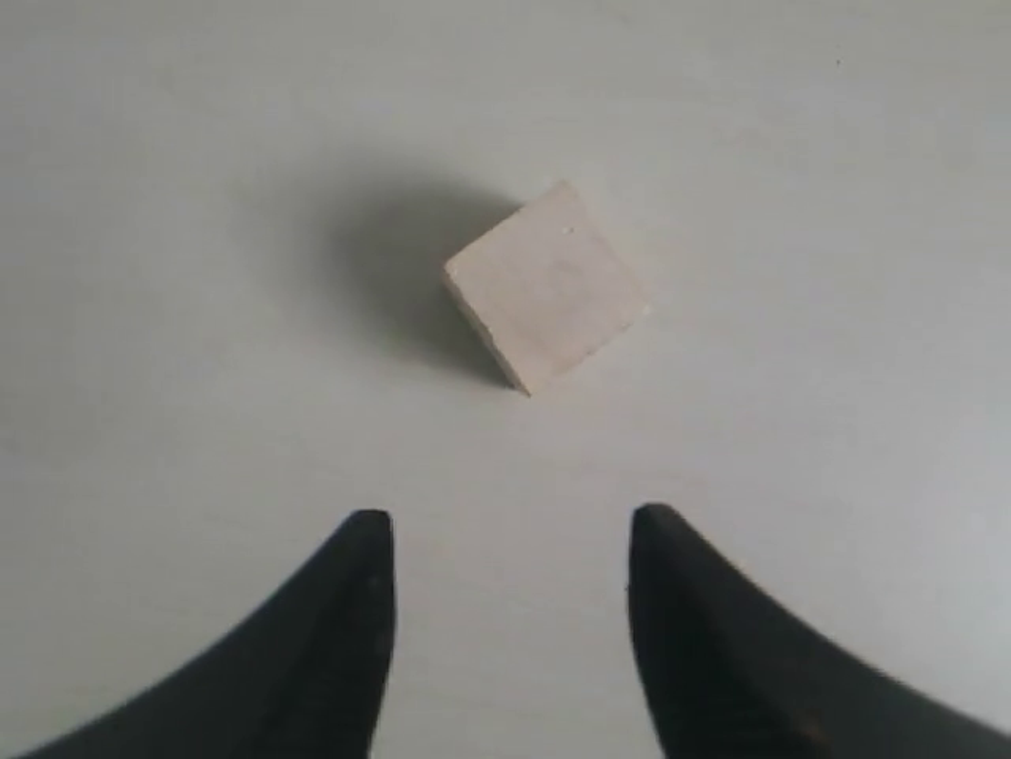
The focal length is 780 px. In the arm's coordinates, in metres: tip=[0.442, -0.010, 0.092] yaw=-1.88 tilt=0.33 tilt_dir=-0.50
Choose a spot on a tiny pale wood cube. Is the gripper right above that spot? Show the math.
Tiny pale wood cube: at (542, 285)
Going straight down, the gripper lands at: (475, 447)
Offset right in the picture ≈ 0.014 m
Offset up in the picture ≈ 0.048 m
Picture right, in the arm's axes = (cos(yaw), sin(yaw)) = (cos(-1.88), sin(-1.88)) = (-0.304, -0.953)
Picture up, in the arm's axes = (-sin(yaw), cos(yaw)) = (0.953, -0.304)
Move = offset right × picture right + offset up × picture up = 0.014 × (-0.304, -0.953) + 0.048 × (0.953, -0.304) = (0.041, -0.028) m
New position = tip + move = (0.442, -0.010) + (0.041, -0.028) = (0.483, -0.038) m
Length of the move = √(0.041² + (-0.028)²) = 0.050 m
Lined up (within 0.02 m)? 0.050 ≥ 0.02, so no
